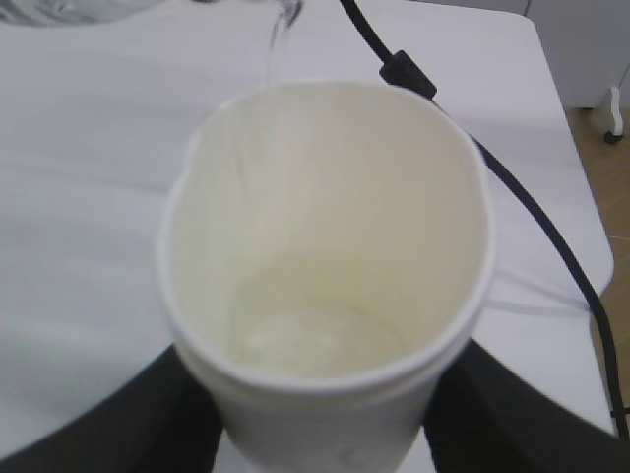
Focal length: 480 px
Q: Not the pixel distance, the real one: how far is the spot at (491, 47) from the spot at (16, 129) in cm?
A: 41.6
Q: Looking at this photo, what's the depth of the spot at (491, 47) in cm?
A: 47.3
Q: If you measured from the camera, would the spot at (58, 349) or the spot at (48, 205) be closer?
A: spot at (58, 349)
